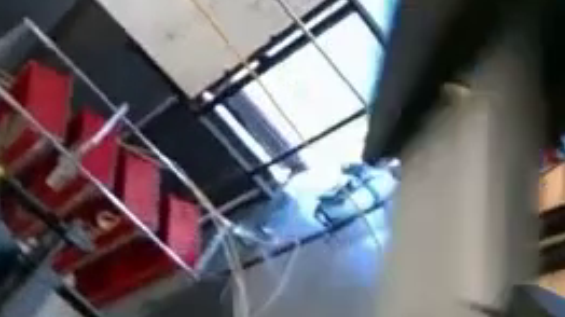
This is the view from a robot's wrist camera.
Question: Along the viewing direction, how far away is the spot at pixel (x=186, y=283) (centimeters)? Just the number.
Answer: 409.0

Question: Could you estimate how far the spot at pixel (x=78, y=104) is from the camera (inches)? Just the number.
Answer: 153.3

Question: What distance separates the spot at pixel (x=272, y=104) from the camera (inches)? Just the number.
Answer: 151.4

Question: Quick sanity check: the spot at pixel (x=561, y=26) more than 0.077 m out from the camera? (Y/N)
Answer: Y

